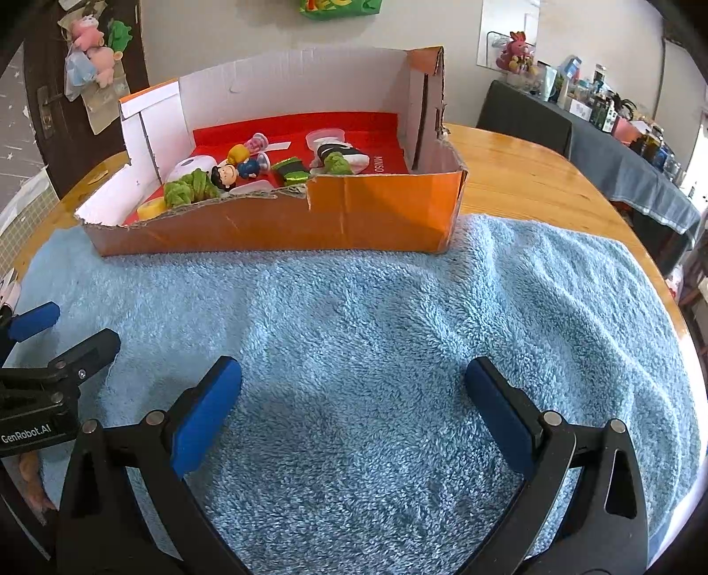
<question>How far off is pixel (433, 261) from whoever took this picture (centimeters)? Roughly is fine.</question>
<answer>16 cm, roughly.</answer>
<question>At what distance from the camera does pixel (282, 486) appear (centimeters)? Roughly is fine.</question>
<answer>I'd say 9 cm.</answer>
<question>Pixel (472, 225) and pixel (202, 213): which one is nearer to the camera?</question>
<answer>pixel (202, 213)</answer>
